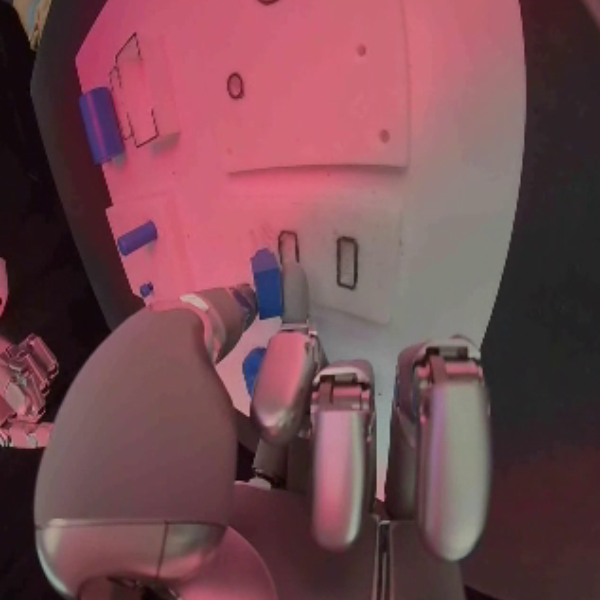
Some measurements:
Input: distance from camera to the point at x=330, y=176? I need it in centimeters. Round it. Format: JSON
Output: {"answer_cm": 14}
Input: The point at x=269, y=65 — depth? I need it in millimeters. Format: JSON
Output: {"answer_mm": 117}
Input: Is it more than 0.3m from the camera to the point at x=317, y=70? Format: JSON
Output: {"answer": false}
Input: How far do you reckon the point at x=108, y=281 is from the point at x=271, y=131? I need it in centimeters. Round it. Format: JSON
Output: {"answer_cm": 41}
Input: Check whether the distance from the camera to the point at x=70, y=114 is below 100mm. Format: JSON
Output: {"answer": false}
